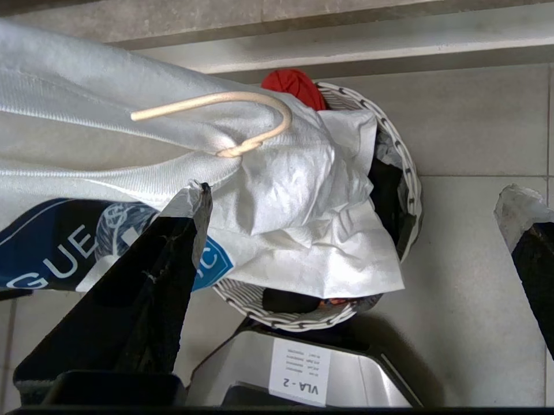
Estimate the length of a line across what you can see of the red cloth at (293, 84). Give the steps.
Physical span ≈ 8.2 cm
Edge pixels: (269, 74), (323, 96)
Span in the image = √((323 − 269)² + (96 − 74)²) = 58 px
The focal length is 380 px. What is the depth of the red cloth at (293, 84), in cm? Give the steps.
Depth = focal length × physical span ÷ span in the image = 380 × 8.2 ÷ 58 = 53.7 cm
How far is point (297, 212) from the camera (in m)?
0.315
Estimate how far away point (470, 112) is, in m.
0.781
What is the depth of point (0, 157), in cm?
16.9
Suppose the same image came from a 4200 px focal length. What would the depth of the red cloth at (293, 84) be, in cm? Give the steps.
Depth = focal length × physical span ÷ span in the image = 4200 × 8.2 ÷ 58 = 593.8 cm
